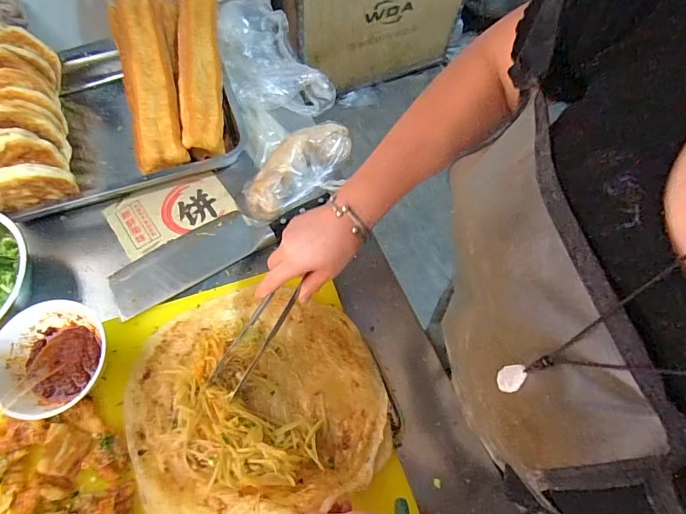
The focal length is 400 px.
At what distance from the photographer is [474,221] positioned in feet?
0.974

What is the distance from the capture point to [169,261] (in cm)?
52.6

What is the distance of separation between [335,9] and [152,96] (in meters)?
1.045

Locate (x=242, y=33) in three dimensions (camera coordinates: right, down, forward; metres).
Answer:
(-0.177, -0.383, 0.690)

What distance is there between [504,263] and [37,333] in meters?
0.503

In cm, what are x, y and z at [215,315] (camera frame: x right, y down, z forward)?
(-16.3, 7.5, 48.9)

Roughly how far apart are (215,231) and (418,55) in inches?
59.88

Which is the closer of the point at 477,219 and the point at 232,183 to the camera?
the point at 477,219

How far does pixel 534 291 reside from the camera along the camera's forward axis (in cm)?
23.7

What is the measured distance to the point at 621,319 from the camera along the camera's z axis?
19.7 centimetres

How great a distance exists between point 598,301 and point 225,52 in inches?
25.59

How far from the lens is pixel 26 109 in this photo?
516mm

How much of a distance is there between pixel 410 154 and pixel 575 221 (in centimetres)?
20.3

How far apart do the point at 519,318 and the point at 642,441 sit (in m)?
0.081

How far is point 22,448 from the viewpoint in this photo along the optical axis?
38.7 cm

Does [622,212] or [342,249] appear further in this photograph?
[342,249]

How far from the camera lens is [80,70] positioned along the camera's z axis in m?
0.636

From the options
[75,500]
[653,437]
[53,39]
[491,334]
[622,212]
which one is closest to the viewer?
[653,437]

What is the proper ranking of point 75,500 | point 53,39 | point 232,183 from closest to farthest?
point 75,500
point 232,183
point 53,39

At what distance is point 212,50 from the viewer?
2.041 ft

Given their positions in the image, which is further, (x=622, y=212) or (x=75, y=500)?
(x=75, y=500)

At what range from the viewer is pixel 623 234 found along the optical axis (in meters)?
0.202

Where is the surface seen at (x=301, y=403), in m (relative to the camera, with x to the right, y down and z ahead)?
(-0.049, 0.170, 0.451)
